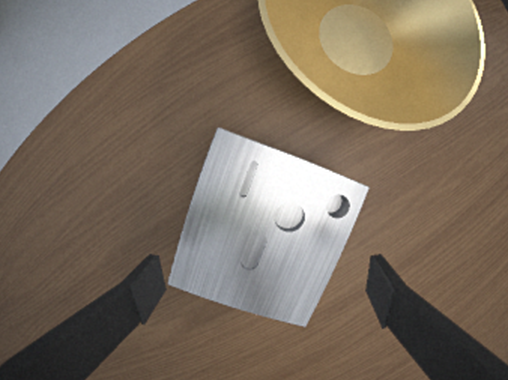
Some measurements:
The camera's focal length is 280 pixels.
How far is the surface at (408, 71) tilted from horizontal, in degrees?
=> About 52 deg
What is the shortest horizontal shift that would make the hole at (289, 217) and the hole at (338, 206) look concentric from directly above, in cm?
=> About 3.0 centimeters
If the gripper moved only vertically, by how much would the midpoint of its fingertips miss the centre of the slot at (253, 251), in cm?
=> About 0.5 centimeters
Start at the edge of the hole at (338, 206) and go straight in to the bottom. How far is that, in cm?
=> About 1.7 centimeters
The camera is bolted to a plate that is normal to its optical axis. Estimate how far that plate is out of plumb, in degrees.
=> About 82 deg
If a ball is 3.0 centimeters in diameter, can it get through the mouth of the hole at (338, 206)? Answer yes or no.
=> No
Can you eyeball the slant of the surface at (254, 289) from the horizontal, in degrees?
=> About 0 deg
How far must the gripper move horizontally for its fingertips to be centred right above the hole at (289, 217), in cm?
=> About 2.5 centimeters
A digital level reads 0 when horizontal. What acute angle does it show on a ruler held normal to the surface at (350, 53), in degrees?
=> About 90 deg
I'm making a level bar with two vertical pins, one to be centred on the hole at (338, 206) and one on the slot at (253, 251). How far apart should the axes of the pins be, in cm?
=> About 5.7 centimeters
